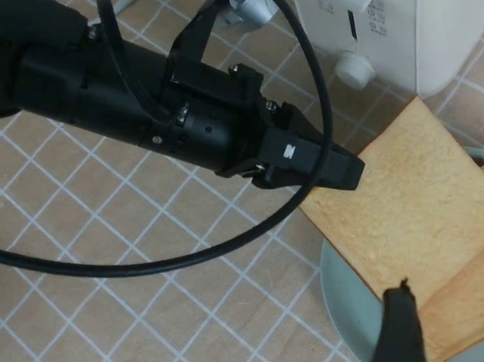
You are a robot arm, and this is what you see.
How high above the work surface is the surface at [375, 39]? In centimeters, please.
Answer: 8.9 centimeters
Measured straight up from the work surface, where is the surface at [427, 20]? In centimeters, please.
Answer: 12.7 centimeters
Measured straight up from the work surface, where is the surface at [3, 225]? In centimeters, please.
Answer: 0.0 centimeters
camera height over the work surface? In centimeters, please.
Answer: 44.6 centimeters
